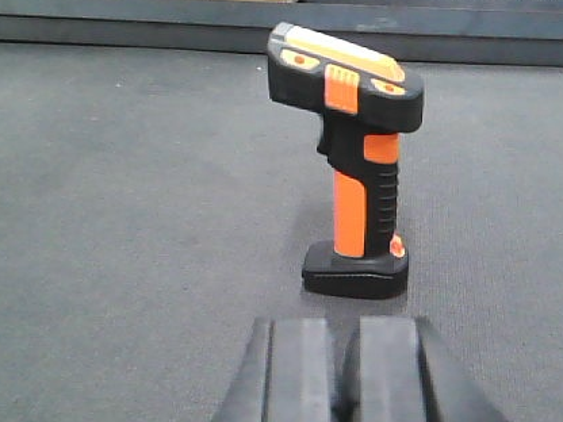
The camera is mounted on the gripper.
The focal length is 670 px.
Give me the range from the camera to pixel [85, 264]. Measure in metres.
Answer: approximately 0.535 metres
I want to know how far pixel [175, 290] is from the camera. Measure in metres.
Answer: approximately 0.501 metres
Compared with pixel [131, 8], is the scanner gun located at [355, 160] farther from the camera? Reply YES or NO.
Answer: NO
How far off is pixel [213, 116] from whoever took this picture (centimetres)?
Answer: approximately 79.5 centimetres
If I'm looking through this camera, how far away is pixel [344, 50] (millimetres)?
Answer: approximately 417 millimetres
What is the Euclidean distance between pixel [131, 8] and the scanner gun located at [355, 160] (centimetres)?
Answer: approximately 69.3 centimetres
